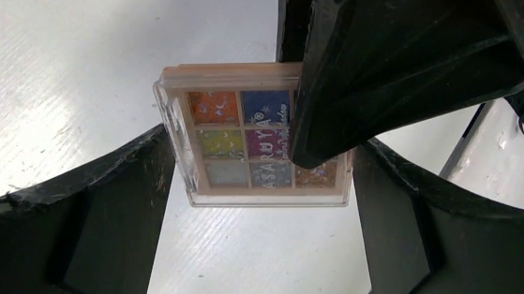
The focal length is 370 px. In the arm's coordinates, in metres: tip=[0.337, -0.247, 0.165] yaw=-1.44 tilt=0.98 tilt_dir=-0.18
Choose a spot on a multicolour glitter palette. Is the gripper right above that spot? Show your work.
Multicolour glitter palette: pixel (227, 113)
Going straight down, the gripper lands at: (263, 137)
Gap right in the image ≈ -0.018 m
Gap up in the image ≈ 0.010 m
Image right, in the arm's axes = (cos(yaw), sin(yaw)) = (cos(-1.44), sin(-1.44)) = (0.130, -0.991)
Image up, in the arm's axes = (-sin(yaw), cos(yaw)) = (0.991, 0.130)
Move = gap right × image right + gap up × image up = -0.018 × (0.130, -0.991) + 0.010 × (0.991, 0.130) = (0.008, 0.019) m
Target = tip + move = (0.337, -0.247) + (0.008, 0.019) = (0.345, -0.228) m
Length of the move = √(0.008² + 0.019²) = 0.021 m
Lined up (within 0.02 m)? 0.021 ≥ 0.02, so no
